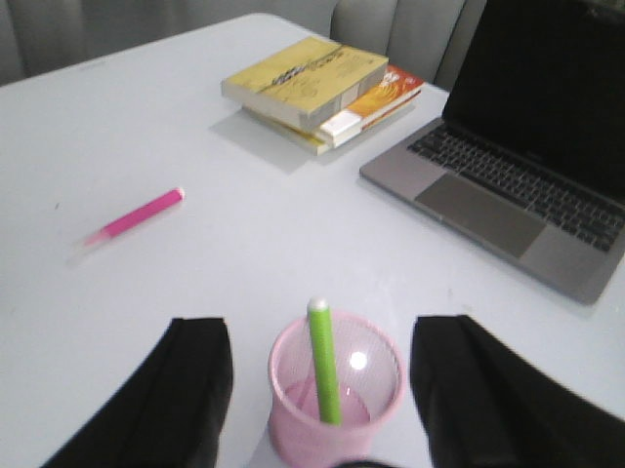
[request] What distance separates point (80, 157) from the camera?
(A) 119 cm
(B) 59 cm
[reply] B
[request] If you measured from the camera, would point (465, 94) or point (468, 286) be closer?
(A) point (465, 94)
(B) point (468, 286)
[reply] B
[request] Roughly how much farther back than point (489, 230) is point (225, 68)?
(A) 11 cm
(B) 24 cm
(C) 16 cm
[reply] B
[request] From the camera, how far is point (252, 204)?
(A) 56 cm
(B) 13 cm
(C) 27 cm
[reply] A
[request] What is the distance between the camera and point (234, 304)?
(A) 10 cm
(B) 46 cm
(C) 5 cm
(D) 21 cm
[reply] B
